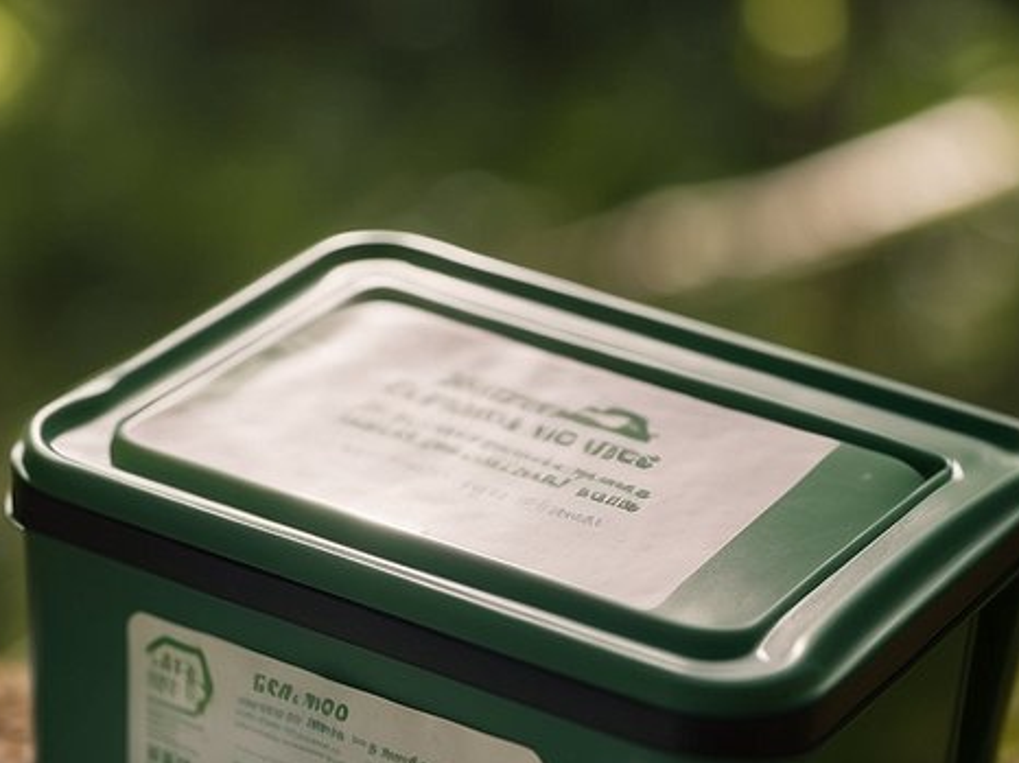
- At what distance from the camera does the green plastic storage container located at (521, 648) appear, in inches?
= 38.2
